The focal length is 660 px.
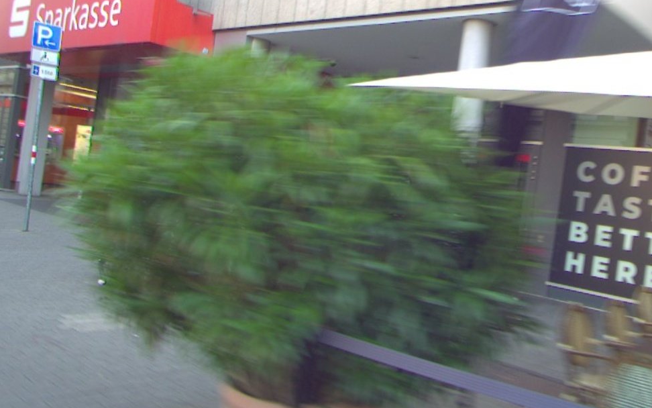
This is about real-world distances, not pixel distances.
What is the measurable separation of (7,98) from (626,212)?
1817 cm

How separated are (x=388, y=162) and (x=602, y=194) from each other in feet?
29.6

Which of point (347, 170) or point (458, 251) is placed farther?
point (458, 251)

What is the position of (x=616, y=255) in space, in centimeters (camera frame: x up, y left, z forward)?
(-80, -465, 1006)

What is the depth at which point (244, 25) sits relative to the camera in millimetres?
12437

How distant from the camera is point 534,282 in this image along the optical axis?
8.49 feet

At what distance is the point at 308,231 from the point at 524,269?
113cm

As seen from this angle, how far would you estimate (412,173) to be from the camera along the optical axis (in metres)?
2.46

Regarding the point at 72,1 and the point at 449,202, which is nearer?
the point at 449,202

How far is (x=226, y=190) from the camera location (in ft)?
7.14

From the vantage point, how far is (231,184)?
2.28 m

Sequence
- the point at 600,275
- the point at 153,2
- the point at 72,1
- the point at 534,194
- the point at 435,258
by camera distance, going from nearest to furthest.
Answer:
the point at 435,258 → the point at 534,194 → the point at 600,275 → the point at 153,2 → the point at 72,1

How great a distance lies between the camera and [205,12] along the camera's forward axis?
13.4 meters

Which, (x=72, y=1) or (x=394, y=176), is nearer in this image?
(x=394, y=176)

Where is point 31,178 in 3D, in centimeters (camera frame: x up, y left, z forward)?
(69, 798, 2003)

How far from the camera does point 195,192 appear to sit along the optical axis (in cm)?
220

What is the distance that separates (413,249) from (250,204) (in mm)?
596

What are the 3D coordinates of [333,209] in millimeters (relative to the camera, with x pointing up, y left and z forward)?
(-18, -29, 2342)

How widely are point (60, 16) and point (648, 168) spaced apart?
12564mm

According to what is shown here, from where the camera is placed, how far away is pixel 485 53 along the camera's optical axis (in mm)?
8791

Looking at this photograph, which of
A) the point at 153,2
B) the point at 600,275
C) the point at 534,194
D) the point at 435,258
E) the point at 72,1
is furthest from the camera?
the point at 72,1

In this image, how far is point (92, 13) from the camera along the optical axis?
14308 mm

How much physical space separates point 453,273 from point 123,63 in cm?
1390
